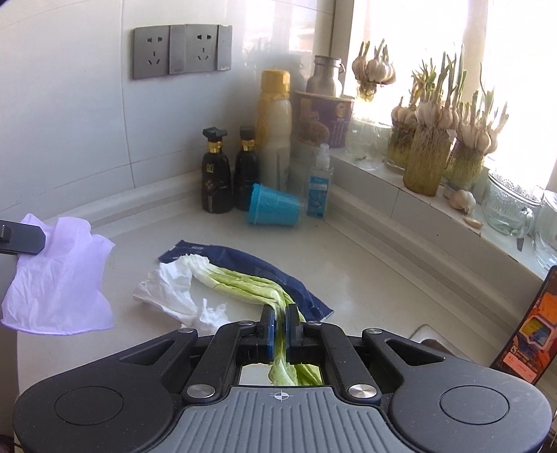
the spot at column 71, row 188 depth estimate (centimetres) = 36.0
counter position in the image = column 355, row 255
